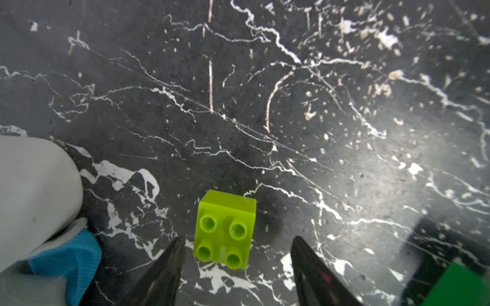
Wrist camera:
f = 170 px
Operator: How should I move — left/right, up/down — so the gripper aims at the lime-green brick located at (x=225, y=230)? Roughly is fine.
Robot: left by 8mm, up by 12mm
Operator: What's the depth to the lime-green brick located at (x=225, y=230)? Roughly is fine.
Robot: roughly 90mm
